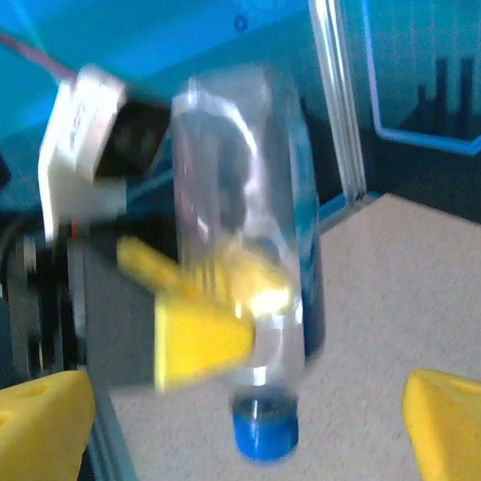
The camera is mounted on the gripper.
> Treated as a south-up map, would the blue cap at (x=265, y=421) lie to the north of the blue-capped bottle at (x=243, y=162)?
Options: no | yes
yes
> If this photo were rotated 180 degrees, which would then sit nearer the bottom edge, the blue-capped bottle at (x=243, y=162) or the blue cap at (x=265, y=421)?
Options: the blue-capped bottle | the blue cap
the blue-capped bottle
